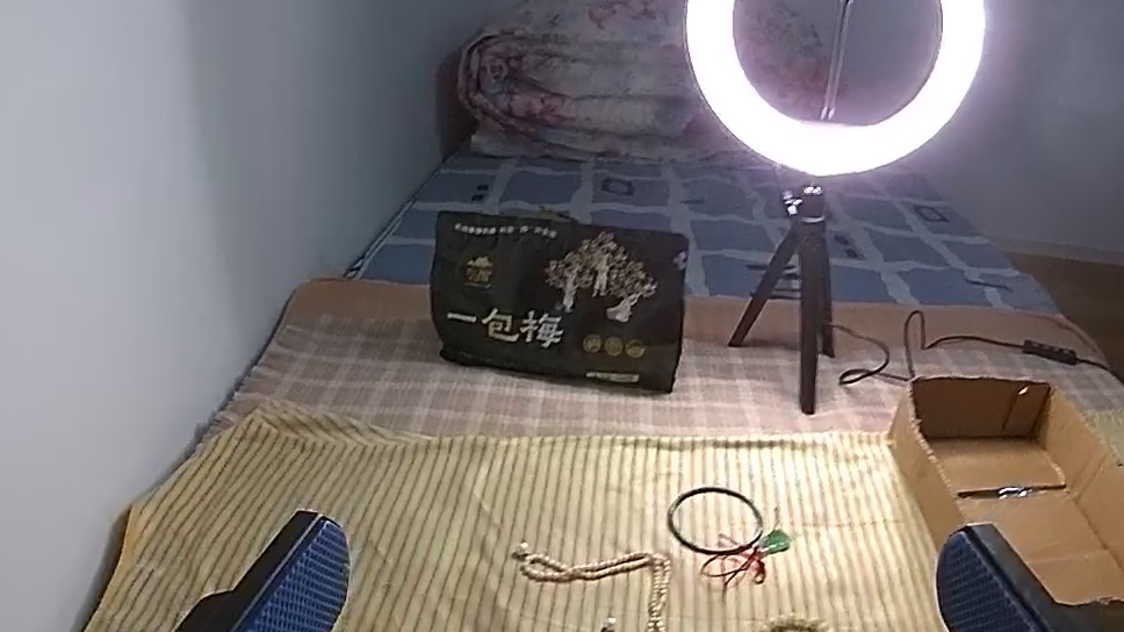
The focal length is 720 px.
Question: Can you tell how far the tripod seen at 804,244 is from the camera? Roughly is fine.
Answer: 639mm

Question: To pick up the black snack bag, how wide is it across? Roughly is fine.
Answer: 146mm

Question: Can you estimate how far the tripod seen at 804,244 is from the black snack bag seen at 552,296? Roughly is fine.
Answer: 234mm

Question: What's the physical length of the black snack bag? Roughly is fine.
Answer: 237mm

